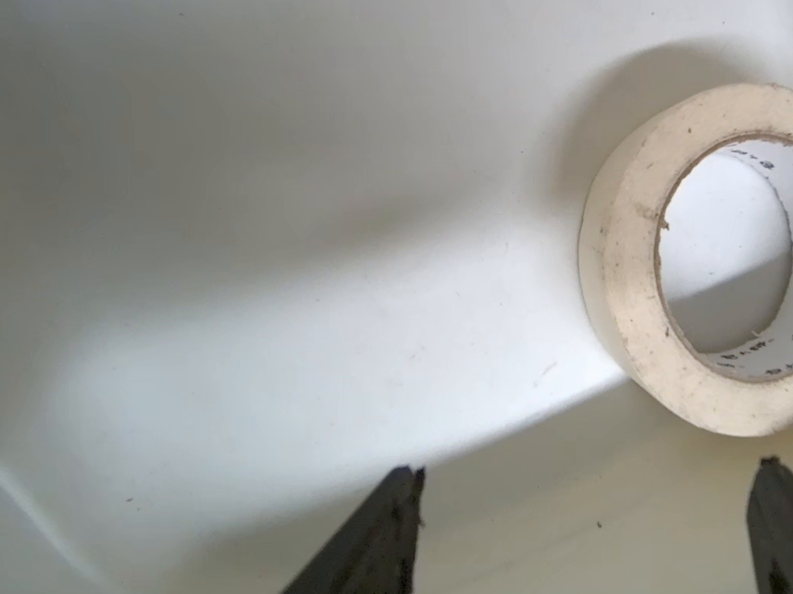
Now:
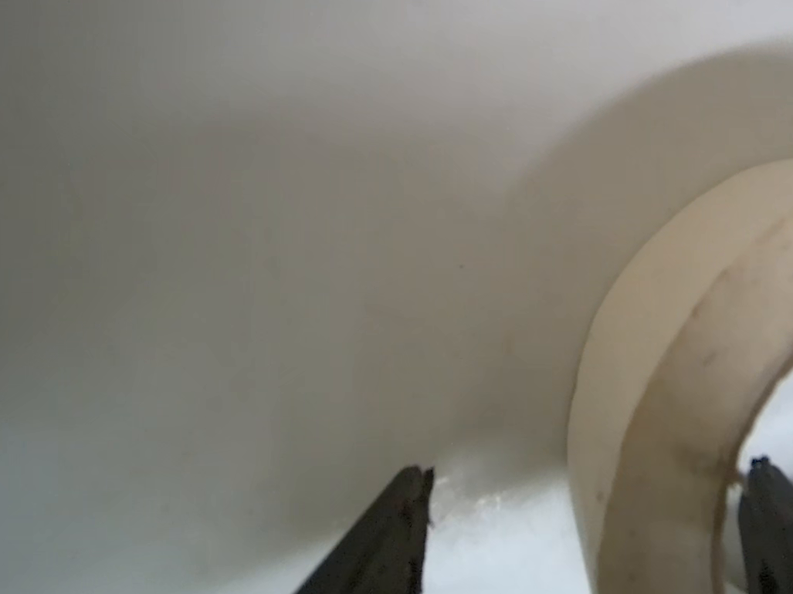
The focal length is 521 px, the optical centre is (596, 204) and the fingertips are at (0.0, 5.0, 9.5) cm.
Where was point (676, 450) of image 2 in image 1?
[636, 206]
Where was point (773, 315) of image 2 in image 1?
[678, 148]
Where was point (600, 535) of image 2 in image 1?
[602, 246]
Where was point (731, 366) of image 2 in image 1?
[660, 169]
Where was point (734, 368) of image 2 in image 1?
[661, 171]
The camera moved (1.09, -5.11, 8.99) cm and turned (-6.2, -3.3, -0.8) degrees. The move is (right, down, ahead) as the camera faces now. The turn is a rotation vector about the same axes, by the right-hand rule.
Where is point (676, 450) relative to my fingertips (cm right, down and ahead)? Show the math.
Same point in image 1: (636, 206)
Lens distortion: small
Corrected for the turn = (636, 206) rotated by (6.2, 3.3, 0.8) degrees = (667, 150)
Shift in y = 150 - 450 = -300 px
Pixels from centre = 150 - 204 = -54 px
Depth = (focal length * move down - pixels from centre * move ahead) / shift = (521 * (-5.11) - (-54) * 8.99) / (-300) = (-2662.31 - (-485.46)) / (-300) = -2176.85 / (-300) = 7.3 cm
Right of the camera ~ 1.1 cm
Down from the camera ~ 3.2 cm
Offset = (right, down, depth) - fingertips = (1.1, 3.2, 7.3) - (0.0, 5.0, 9.5) = (1.1, -1.8, -2.2) cm
Would closing now pinch that exact spot? no
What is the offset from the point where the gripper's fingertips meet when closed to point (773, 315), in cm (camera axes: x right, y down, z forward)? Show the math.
Same point in image 1: (678, 148)
Lens distortion: small
Corrected for the turn = (678, 148) rotated by (6.2, 3.3, 0.8) degrees = (712, 91)
Shift in y = 91 - 315 = -224 px
Pixels from centre = 91 - 204 = -113 px
Depth = (focal length * move down - pixels from centre * move ahead) / shift = (521 * (-5.11) - (-113) * 8.99) / (-224) = (-2662.31 - (-1015.87)) / (-224) = -1646.44 / (-224) = 7.4 cm
Right of the camera = (x - centre x) * depth / focal length = (773 - 596) * 7.4 / 521 = 2.5 cm
Down from the camera = (y - centre y) * depth / focal length = (315 - 204) * 7.4 / 521 = 1.6 cm
Offset = (right, down, depth) - fingertips = (2.5, 1.6, 7.4) - (0.0, 5.0, 9.5) = (2.5, -3.4, -2.1) cm
Would closing now pinch that exact spot? no
